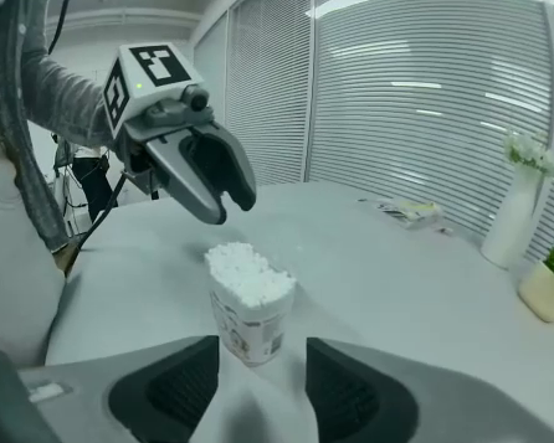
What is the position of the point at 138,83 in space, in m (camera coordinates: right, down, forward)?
(-0.114, -0.121, 0.119)

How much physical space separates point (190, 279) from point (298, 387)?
0.174 meters

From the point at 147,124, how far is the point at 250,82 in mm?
1697

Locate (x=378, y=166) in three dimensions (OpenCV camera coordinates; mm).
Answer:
(492, -272, 860)

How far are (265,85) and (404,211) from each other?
4.544 ft

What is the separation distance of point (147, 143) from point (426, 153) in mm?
944

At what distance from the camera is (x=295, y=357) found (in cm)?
13.3

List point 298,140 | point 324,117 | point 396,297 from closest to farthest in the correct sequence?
point 396,297 → point 324,117 → point 298,140

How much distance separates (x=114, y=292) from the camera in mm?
175

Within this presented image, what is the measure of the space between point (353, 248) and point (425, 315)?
161 mm

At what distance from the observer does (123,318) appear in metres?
0.144

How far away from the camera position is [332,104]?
0.964 meters

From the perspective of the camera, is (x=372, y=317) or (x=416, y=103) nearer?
(x=372, y=317)

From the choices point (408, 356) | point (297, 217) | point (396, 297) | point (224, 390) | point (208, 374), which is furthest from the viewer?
point (297, 217)

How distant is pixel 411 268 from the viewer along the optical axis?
270 mm

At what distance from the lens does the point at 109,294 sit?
169 millimetres

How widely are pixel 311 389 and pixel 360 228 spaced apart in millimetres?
372

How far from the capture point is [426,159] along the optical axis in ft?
2.234

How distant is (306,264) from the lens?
0.265m

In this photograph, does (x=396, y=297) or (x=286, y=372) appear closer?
(x=286, y=372)

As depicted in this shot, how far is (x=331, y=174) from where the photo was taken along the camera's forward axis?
1.084 metres

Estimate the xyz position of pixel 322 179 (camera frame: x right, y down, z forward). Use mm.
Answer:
(276, -259, 1135)
